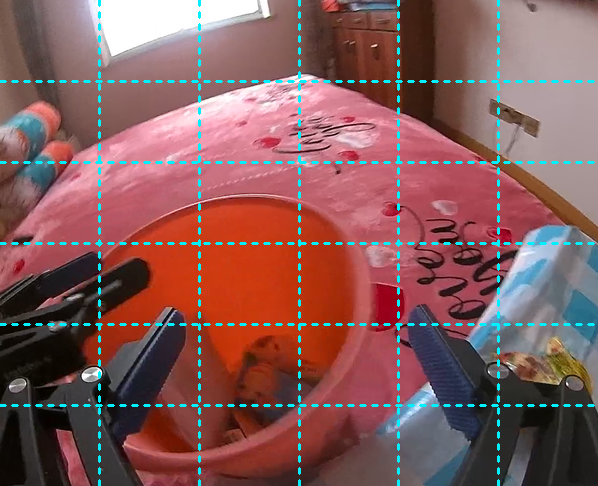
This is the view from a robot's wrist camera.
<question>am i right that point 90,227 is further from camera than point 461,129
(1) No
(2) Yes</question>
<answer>1</answer>
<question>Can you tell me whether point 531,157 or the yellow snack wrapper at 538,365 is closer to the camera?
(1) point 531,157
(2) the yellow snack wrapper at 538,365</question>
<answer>2</answer>
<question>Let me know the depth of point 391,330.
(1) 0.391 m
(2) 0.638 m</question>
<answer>1</answer>
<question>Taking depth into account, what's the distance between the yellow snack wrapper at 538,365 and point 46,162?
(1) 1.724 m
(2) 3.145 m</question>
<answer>1</answer>
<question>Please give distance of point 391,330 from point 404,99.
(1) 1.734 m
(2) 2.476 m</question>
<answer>1</answer>
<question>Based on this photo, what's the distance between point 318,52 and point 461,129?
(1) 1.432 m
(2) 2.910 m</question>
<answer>1</answer>
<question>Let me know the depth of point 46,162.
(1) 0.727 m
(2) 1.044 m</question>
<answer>2</answer>
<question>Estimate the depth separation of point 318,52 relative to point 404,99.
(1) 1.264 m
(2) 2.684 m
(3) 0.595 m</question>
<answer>3</answer>
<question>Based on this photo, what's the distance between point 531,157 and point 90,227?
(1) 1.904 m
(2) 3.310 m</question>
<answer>1</answer>
